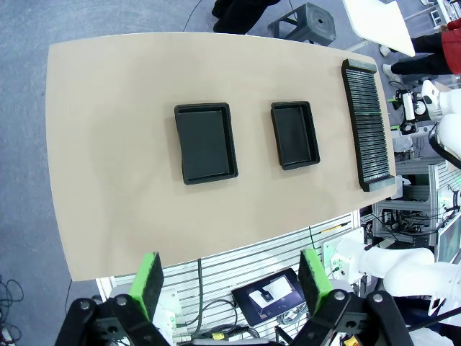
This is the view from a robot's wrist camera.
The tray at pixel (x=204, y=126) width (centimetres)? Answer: I'd put it at 13 centimetres.
